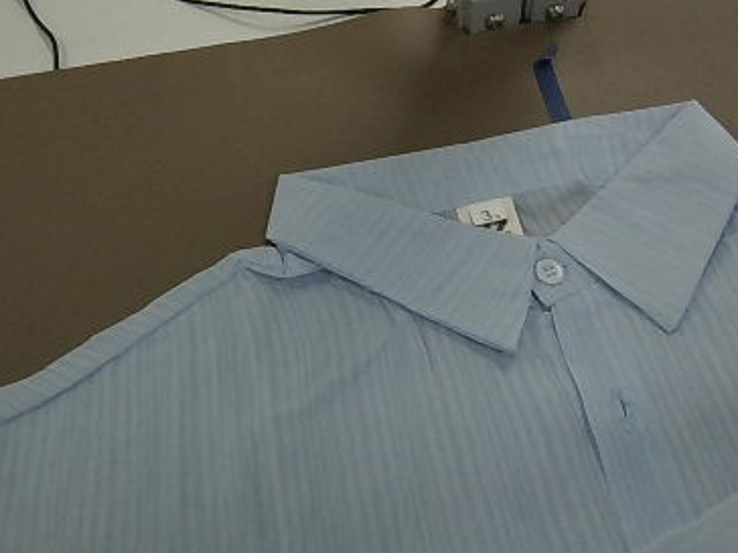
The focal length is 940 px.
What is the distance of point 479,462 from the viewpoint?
355 millimetres

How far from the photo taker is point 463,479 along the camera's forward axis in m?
0.351

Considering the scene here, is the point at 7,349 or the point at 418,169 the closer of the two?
the point at 7,349

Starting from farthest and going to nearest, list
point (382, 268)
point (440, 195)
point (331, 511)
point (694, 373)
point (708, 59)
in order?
point (708, 59), point (440, 195), point (382, 268), point (694, 373), point (331, 511)

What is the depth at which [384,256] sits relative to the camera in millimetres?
411

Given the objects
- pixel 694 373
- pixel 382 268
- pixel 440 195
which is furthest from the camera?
pixel 440 195

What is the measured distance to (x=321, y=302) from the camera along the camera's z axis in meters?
0.403

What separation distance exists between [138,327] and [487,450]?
0.154m

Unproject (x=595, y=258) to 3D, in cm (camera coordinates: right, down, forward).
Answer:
(9.6, -0.8, 40.6)

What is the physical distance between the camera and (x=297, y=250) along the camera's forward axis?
1.353 ft

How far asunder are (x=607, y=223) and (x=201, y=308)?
18.1cm

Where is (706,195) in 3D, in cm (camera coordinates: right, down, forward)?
(14.7, -3.6, 41.8)

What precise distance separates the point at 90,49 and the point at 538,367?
17.93 inches

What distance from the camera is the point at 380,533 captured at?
339 mm

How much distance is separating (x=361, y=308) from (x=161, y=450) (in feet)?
0.330

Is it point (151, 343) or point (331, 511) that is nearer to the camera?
point (331, 511)

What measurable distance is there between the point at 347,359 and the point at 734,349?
0.152m

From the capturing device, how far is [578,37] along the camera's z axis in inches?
19.57

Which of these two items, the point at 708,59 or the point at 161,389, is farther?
the point at 708,59

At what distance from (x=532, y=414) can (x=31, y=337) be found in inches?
8.32

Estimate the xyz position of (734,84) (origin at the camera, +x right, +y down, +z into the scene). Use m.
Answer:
(0.181, -0.096, 0.472)

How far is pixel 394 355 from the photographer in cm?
38.4

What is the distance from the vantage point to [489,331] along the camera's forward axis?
1.260ft
